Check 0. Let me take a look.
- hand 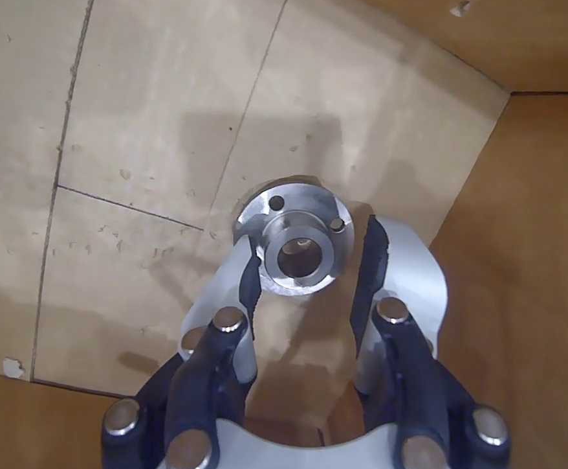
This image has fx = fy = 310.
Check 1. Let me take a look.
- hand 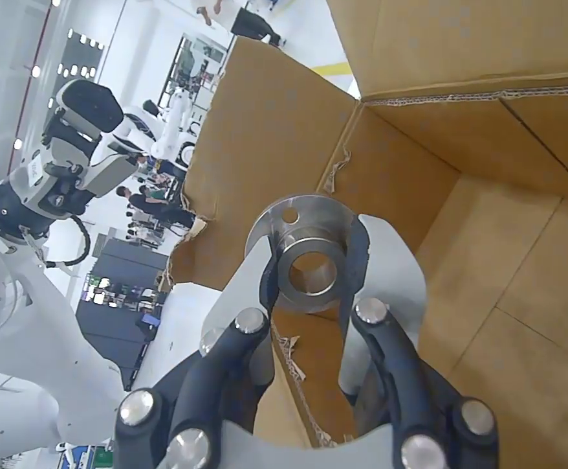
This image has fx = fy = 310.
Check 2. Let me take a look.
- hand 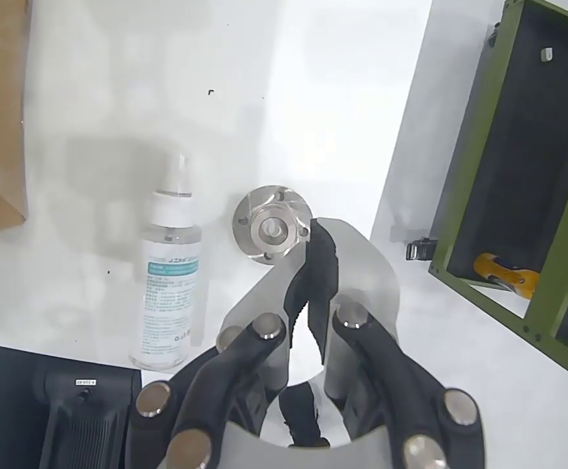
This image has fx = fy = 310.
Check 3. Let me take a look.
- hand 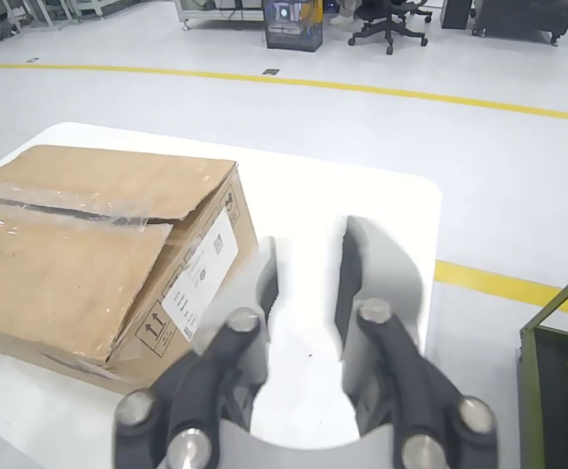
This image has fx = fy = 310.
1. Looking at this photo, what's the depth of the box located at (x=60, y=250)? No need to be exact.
about 30 cm
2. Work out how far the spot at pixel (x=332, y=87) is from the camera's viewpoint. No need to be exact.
about 227 cm
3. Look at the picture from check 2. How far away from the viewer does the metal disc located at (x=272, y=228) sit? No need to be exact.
about 21 cm
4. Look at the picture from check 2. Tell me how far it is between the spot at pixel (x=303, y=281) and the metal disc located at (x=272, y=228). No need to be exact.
about 10 cm
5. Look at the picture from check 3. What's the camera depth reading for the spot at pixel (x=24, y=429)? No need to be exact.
about 35 cm
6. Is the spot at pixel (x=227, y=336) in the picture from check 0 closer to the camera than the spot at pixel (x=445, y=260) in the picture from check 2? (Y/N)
Y
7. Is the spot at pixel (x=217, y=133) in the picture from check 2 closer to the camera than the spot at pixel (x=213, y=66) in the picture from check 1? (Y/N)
Y
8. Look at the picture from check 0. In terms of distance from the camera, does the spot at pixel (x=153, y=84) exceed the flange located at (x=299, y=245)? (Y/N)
N
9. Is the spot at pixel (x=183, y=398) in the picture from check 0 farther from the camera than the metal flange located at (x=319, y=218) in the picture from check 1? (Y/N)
N
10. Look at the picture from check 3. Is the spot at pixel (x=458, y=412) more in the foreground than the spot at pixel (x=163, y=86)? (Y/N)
Y
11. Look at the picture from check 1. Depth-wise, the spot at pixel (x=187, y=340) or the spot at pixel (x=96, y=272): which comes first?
the spot at pixel (x=187, y=340)
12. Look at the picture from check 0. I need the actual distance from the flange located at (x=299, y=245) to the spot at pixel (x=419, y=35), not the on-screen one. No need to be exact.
about 10 cm
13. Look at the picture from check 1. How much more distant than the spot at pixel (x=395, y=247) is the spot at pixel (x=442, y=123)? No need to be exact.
about 12 cm
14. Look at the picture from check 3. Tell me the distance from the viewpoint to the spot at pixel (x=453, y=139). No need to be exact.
about 173 cm
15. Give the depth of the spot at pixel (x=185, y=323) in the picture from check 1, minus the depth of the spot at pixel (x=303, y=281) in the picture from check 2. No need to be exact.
392 cm
